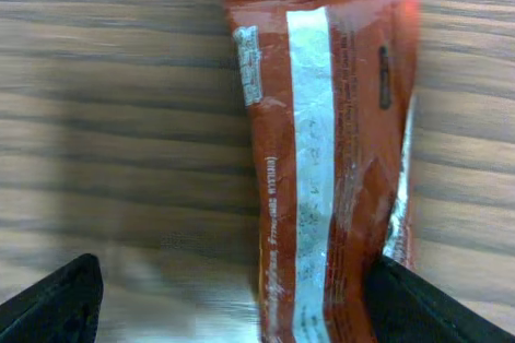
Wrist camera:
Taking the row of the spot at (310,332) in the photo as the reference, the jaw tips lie above it.
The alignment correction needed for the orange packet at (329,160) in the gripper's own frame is 1 in to the right and 1 in up.
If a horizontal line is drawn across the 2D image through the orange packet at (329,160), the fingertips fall below it.
